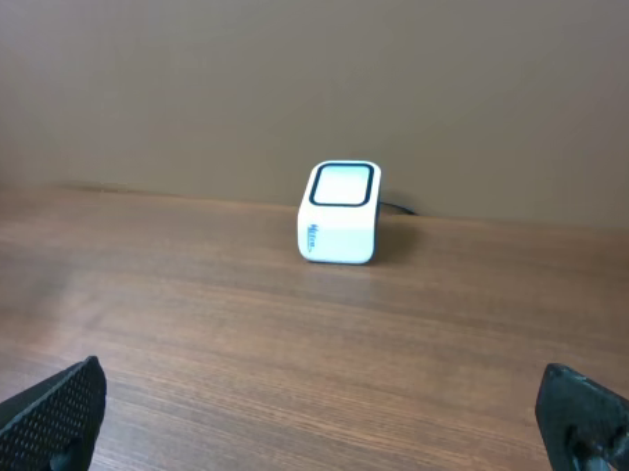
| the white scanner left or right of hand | right |
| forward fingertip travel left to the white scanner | 42.9 cm |
